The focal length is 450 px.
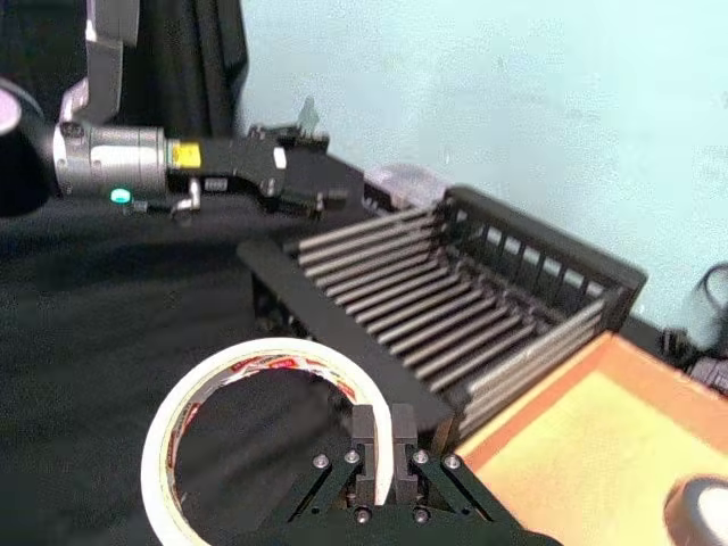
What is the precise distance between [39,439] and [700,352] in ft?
1.668

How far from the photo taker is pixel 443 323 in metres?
0.411

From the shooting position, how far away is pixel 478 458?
0.948ft

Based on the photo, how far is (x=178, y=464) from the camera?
0.953 feet

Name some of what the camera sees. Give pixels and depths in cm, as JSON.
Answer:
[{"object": "white tape", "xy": [256, 428], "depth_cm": 31.9}]

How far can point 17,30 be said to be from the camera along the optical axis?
33.76 inches

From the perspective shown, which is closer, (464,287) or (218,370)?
(218,370)

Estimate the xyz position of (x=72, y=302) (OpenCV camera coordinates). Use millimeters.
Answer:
(-275, 21, 415)

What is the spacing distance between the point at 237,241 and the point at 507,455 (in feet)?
1.225

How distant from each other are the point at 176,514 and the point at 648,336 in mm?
455

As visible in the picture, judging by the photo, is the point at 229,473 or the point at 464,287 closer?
the point at 229,473

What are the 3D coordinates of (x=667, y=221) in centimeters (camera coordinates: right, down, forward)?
(28.5, -5.6, 42.1)

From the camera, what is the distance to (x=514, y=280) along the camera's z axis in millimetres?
464

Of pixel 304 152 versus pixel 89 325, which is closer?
pixel 89 325

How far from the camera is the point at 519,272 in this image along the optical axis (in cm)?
46.0

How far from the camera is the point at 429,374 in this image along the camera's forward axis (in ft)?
1.201

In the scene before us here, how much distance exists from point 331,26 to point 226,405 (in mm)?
643

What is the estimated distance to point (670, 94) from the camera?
1.283 ft
